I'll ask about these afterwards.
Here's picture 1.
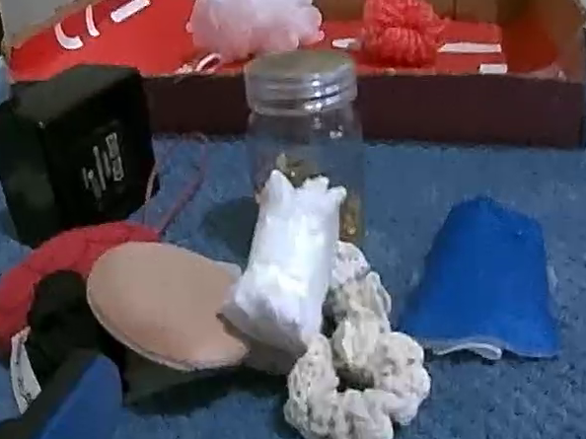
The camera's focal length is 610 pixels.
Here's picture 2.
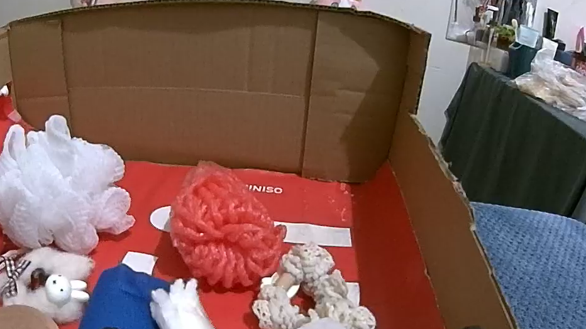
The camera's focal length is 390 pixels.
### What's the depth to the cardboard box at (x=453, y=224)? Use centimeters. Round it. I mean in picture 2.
16

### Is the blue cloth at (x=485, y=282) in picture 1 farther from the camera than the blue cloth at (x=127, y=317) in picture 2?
yep

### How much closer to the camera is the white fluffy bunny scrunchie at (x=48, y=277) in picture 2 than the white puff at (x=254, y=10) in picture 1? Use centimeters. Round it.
24

